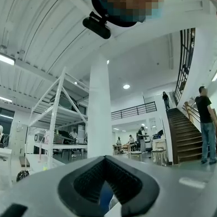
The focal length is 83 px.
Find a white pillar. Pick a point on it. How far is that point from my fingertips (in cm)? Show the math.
Where the fingertips would meet: at (107, 154), depth: about 11.0 cm
White pillar: at (101, 108), depth: about 104.3 cm
Forward = object depth - fingertip depth = 104.3 - 11.0 = 93.3 cm
Right of the fingertips: about -1.2 cm
Down from the fingertips: about -14.7 cm
Distance = sqrt(forward^2 + right^2 + down^2) = sqrt(93.3^2 + (-1.2)^2 + (-14.7)^2) = 94.5 cm
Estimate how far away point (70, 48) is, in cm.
155.7
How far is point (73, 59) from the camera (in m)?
1.866
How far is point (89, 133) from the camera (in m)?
1.008
